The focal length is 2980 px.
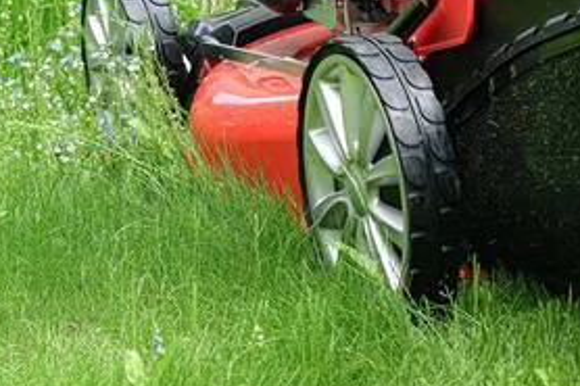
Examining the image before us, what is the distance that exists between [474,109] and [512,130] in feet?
0.37

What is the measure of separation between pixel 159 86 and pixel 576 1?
164cm

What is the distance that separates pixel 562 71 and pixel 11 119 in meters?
1.80

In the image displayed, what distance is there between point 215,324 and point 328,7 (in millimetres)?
825

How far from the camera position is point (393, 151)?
4285 mm

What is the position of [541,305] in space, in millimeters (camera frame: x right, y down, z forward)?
(373, 167, 4410)

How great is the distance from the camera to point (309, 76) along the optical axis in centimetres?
468

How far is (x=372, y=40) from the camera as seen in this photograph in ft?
14.6

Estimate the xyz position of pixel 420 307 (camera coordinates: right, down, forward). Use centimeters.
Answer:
(19, 17, 439)

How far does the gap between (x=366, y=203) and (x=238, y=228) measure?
1.53 ft

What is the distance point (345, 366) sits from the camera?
14.1 ft

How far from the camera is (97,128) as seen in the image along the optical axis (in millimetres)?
5640

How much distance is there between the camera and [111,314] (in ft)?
15.2

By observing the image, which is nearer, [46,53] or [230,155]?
[230,155]

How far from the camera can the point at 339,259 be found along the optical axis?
15.1ft

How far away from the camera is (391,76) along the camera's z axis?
433 centimetres

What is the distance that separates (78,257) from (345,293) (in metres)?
0.62

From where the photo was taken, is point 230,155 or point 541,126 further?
point 230,155

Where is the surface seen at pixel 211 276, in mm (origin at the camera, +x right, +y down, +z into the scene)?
(-125, 134, 4769)

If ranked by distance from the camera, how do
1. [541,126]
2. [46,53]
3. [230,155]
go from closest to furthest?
[541,126] < [230,155] < [46,53]

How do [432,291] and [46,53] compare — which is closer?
[432,291]

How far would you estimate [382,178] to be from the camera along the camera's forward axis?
4.39 metres

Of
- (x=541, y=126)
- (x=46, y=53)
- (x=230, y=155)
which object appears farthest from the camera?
(x=46, y=53)
